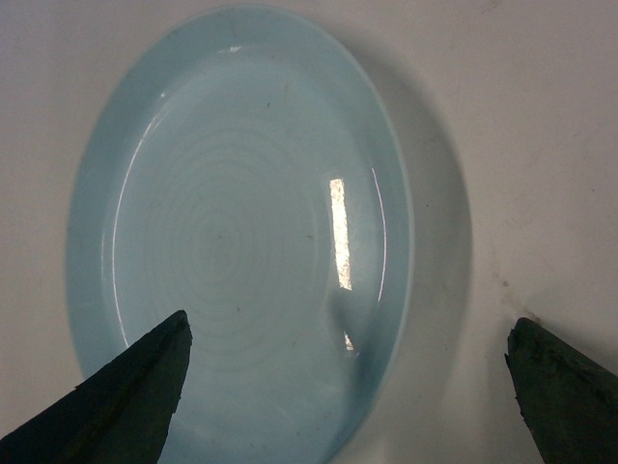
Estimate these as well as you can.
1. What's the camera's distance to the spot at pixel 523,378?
0.091 meters.
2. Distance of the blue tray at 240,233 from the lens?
0.156 meters.
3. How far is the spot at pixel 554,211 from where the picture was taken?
0.101 meters.
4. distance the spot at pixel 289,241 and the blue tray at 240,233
0.024 meters.
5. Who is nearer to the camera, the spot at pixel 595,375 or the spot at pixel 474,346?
The spot at pixel 595,375.
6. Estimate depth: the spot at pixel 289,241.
0.143 meters.
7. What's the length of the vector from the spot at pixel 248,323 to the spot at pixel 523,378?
0.097 meters.
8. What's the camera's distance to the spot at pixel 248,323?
0.153 meters.
